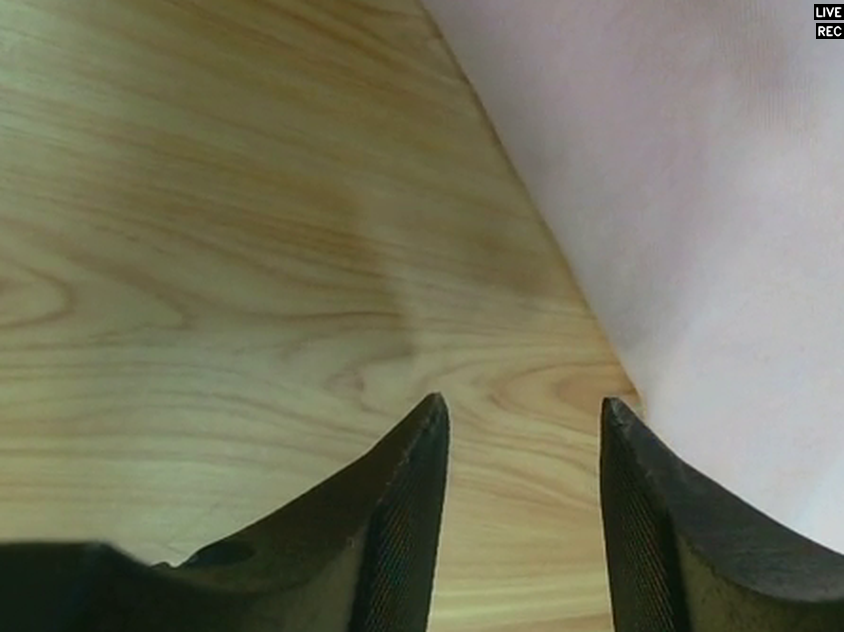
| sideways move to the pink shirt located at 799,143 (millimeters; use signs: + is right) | +57 |
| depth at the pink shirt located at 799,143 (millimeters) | 153 |
